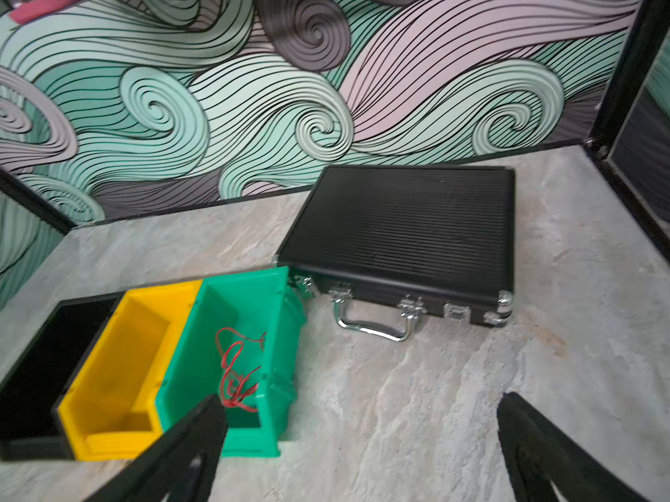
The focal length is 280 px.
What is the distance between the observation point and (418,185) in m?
0.390

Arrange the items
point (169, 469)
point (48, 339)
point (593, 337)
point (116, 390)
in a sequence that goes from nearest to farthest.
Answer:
1. point (169, 469)
2. point (593, 337)
3. point (116, 390)
4. point (48, 339)

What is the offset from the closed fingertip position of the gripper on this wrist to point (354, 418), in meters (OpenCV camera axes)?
(0.016, 0.119, 0.210)

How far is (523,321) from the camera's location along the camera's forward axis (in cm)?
30.6

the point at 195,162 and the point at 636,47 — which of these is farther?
the point at 195,162

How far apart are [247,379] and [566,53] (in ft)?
2.029

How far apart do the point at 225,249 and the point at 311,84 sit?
0.312 meters

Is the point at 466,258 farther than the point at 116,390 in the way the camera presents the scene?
No

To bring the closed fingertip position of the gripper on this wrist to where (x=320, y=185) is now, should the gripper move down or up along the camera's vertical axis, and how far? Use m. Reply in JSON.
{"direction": "up", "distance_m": 0.147}

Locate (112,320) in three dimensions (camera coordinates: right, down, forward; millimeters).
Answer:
(-285, 84, 393)

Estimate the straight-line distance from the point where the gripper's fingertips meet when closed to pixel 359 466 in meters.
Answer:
0.238

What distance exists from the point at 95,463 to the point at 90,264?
41.2 centimetres

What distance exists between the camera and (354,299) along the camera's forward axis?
0.377 meters

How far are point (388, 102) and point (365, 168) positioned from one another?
0.129 metres

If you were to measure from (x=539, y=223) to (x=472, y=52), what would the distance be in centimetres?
25.9

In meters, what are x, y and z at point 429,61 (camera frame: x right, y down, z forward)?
(0.150, -0.276, 0.424)

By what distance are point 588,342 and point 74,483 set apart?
0.599 meters

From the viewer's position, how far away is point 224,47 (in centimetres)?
45.6

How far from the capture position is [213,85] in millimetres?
500

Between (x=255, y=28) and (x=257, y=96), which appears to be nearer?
(x=255, y=28)

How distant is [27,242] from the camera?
73.3 centimetres

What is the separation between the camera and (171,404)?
0.306 metres

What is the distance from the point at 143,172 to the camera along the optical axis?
0.655 metres

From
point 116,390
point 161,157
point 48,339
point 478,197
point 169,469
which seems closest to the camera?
point 169,469

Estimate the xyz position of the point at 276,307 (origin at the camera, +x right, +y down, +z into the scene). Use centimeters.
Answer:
(-6.3, 6.0, 32.4)

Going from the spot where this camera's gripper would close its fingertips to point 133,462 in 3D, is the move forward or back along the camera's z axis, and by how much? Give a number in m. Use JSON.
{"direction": "back", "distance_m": 0.024}

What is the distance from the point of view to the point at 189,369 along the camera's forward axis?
1.093ft
